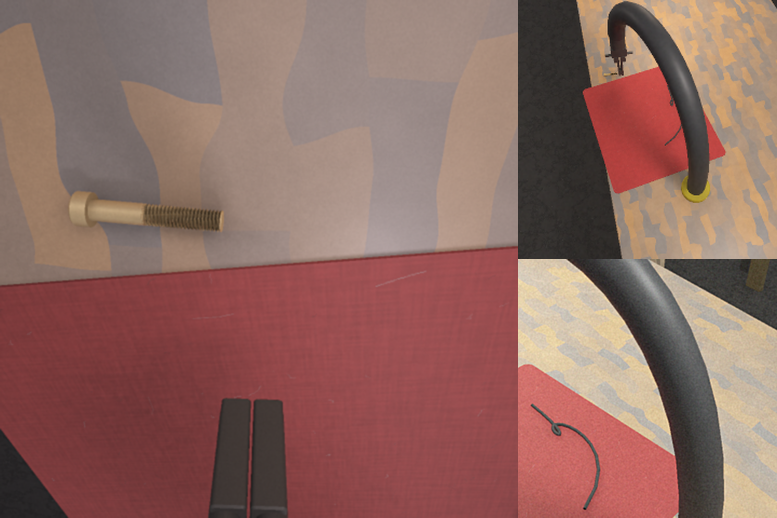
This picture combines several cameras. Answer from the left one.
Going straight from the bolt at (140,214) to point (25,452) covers 19.2 centimeters.
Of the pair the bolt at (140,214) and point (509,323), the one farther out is point (509,323).
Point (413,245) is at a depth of 15.3 centimeters.
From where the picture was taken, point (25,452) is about 24.3 centimeters away.
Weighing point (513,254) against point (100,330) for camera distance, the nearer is point (513,254).
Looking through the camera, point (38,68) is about 12.7 centimeters away.
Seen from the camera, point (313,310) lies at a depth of 17.0 centimeters.
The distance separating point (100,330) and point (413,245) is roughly 13.7 centimeters.
